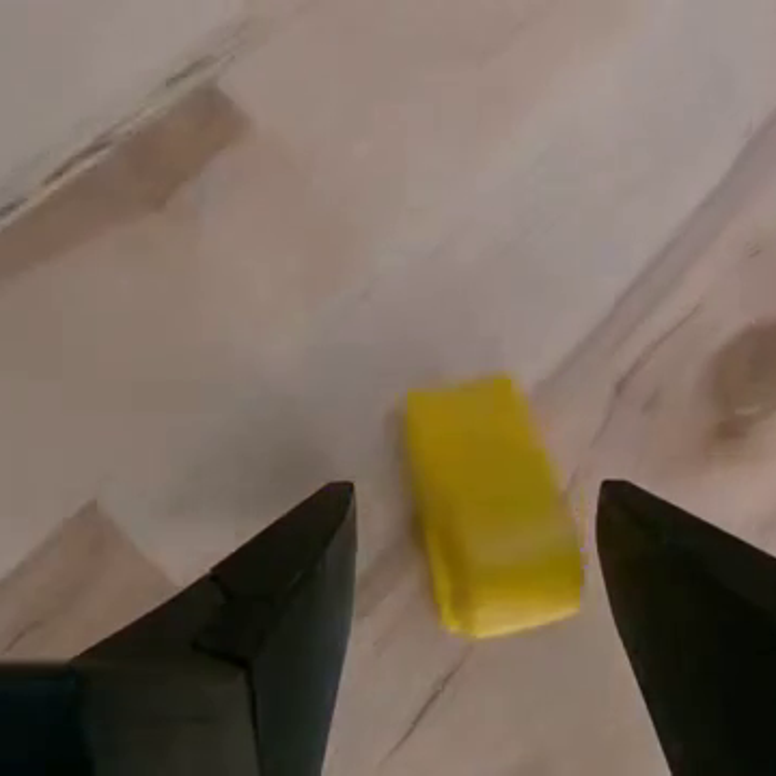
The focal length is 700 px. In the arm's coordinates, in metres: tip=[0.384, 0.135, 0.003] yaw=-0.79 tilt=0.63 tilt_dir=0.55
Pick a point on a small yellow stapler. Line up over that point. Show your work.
Small yellow stapler: pixel (488, 511)
Spot straight below the gripper: (490, 505)
Error right in the picture ≈ -0.001 m
Error up in the picture ≈ -0.001 m
Picture right, in the arm's axes = (cos(yaw), sin(yaw)) = (cos(-0.79), sin(-0.79)) = (0.704, -0.710)
Picture up, in the arm's axes = (-sin(yaw), cos(yaw)) = (0.710, 0.704)
Move = error right × picture right + error up × picture up = -0.001 × (0.704, -0.710) + (-0.001) × (0.710, 0.704) = (-0.001, 0.000) m
Goal = tip + move = (0.384, 0.135) + (-0.001, 0.000) = (0.383, 0.135) m
Distance to move = √((-0.001)² + 0.000²) = 0.001 m
Lined up before moving (within 0.02 m)? 0.001 < 0.02, so yes
